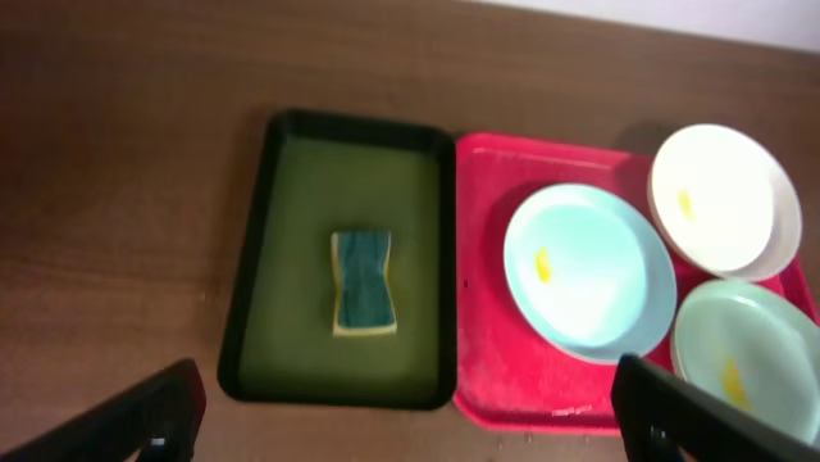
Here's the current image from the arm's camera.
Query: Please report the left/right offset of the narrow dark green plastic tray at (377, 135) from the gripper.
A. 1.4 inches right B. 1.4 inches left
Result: B.
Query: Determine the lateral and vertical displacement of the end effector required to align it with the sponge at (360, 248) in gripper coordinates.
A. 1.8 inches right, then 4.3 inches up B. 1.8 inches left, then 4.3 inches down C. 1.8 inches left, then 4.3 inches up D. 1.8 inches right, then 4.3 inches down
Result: B.
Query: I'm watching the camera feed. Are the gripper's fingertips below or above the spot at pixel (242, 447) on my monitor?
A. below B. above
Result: B.
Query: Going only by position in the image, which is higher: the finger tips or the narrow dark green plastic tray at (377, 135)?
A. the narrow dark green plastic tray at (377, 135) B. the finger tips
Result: A.
